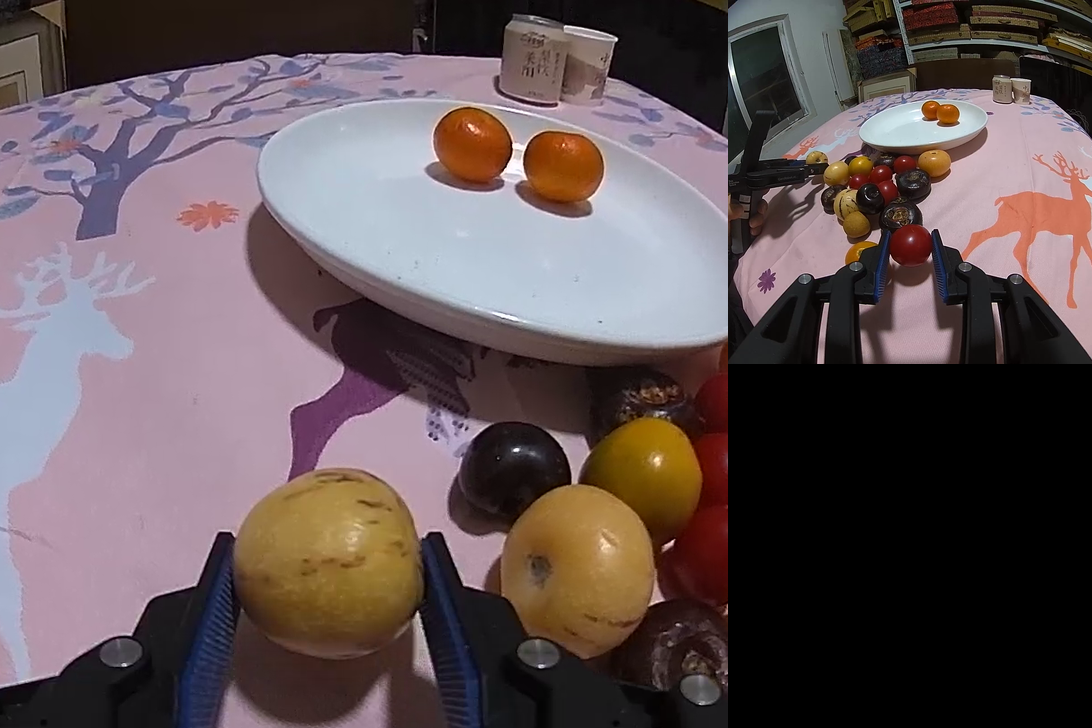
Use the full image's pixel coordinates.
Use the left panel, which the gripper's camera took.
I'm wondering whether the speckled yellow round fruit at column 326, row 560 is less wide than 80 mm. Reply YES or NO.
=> YES.
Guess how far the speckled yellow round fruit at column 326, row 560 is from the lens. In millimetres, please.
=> 91 mm.
